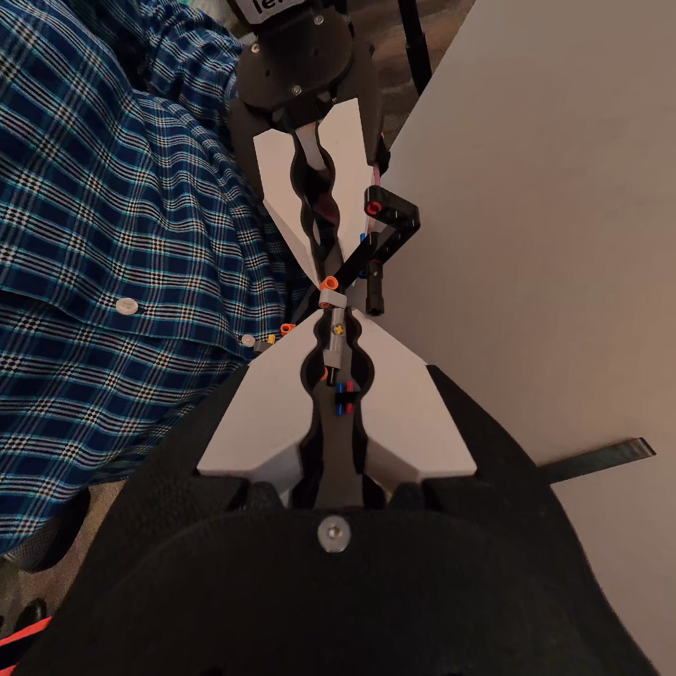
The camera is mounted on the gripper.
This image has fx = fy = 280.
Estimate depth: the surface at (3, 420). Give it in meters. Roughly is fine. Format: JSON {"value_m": 0.13}
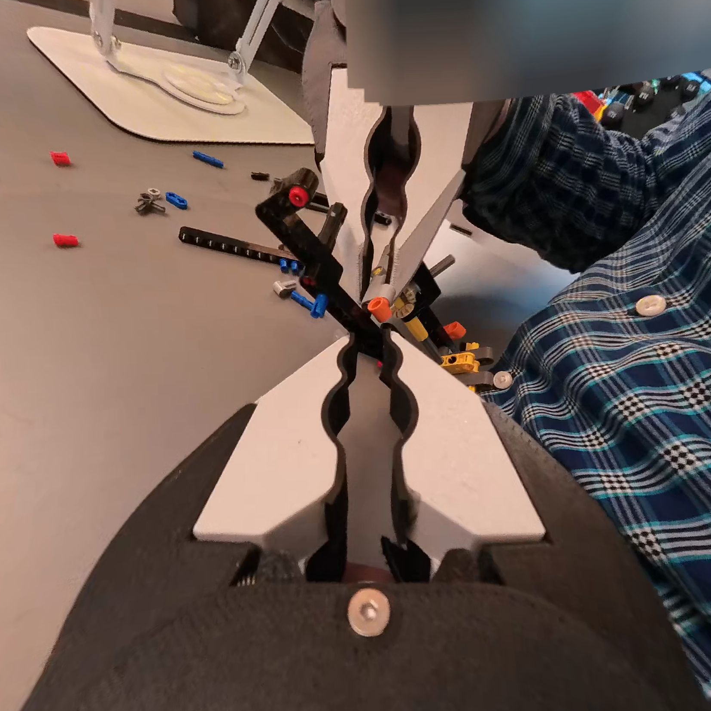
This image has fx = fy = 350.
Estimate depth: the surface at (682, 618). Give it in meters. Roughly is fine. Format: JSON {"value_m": 0.08}
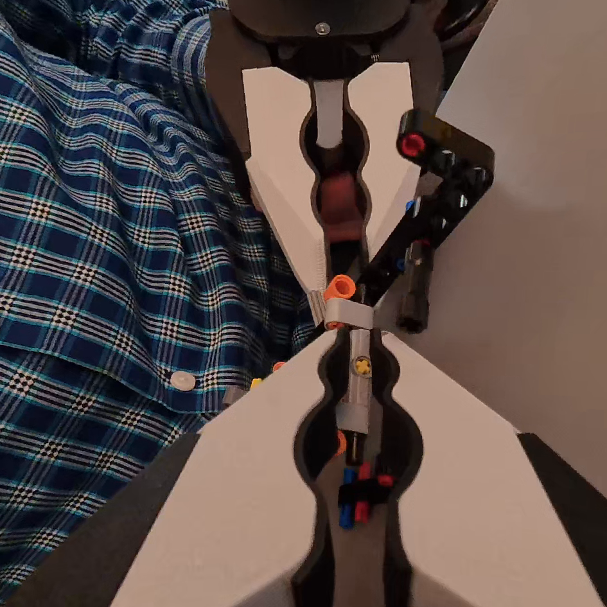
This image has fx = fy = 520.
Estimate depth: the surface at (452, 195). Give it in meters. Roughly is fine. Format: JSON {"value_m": 0.12}
